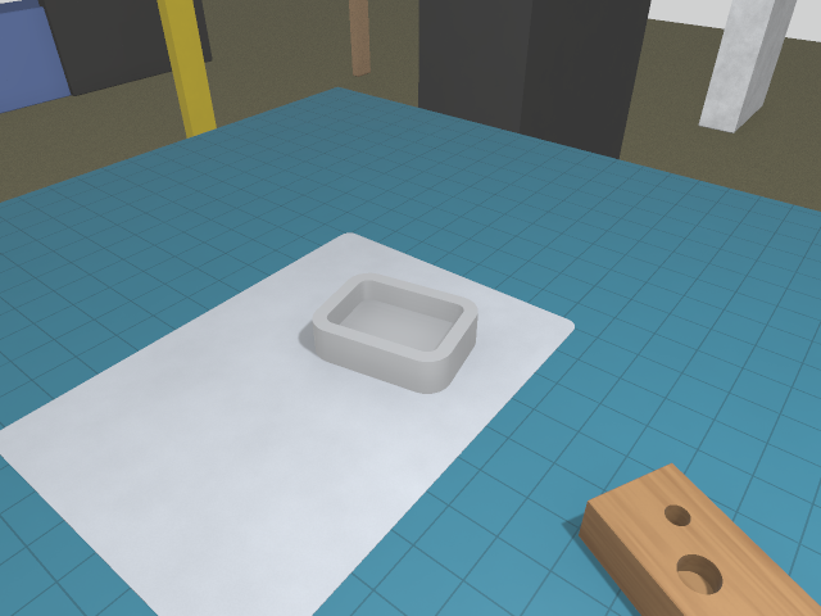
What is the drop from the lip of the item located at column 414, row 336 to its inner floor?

16 millimeters

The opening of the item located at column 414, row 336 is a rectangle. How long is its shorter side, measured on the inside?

52 millimeters

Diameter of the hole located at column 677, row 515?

11 millimeters

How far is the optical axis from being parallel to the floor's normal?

54°

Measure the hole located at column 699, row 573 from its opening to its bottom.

12 millimeters

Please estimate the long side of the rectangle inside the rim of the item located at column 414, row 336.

74 millimeters

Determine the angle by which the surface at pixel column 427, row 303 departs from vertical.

1°

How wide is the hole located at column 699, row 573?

17 millimeters

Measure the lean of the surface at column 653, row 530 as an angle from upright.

90°

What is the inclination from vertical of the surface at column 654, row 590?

1°

